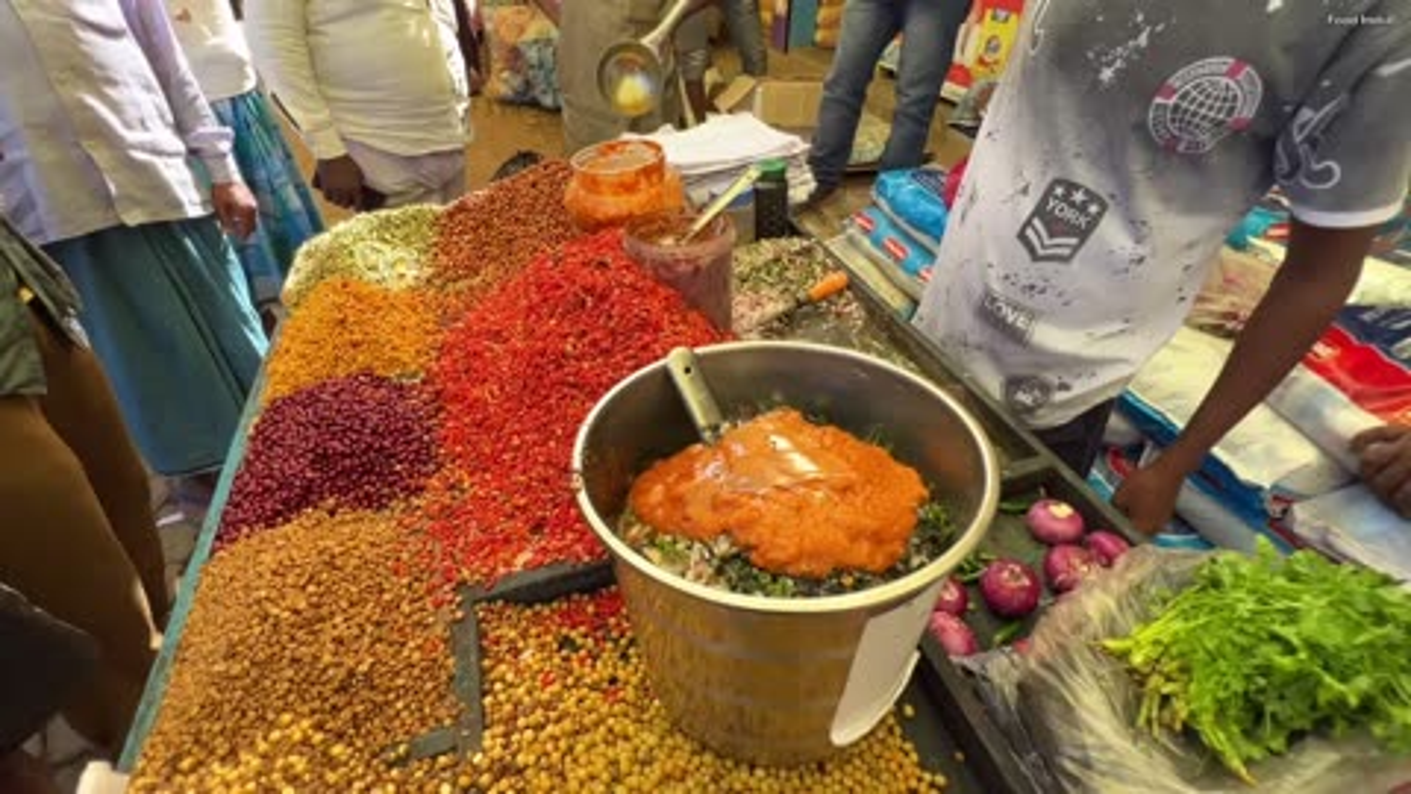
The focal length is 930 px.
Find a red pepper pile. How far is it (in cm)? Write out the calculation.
Position in the image: (539, 401)
Edges: (454, 577), (618, 233)
Size in pixels = sqrt((618 - 454)^2 + (577 - 233)^2) = 381 px
True size: about 40.2 cm
Distance from the camera = focal length * true size / size in pixels = 930 * 40.2 / 381 = 98.1 cm
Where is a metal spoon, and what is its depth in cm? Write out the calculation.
Position in the image: (695, 392)
Edges: (674, 348), (715, 439)
Size in pixels = sqrt((715 - 674)^2 + (439 - 348)^2) = 100 px
True size: about 7.7 cm
Distance from the camera = focal length * true size / size in pixels = 930 * 7.7 / 100 = 71.6 cm
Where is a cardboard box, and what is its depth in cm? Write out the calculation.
Position in the image: (774, 101)
Edges: (718, 95), (818, 104)
Size in pixels = sqrt((818 - 718)^2 + (104 - 95)^2) = 100 px
True size: about 32.5 cm
Distance from the camera = focal length * true size / size in pixels = 930 * 32.5 / 100 = 302.2 cm
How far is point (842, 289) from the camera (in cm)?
128.1
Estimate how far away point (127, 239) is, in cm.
150.9
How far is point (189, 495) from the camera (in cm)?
182.6
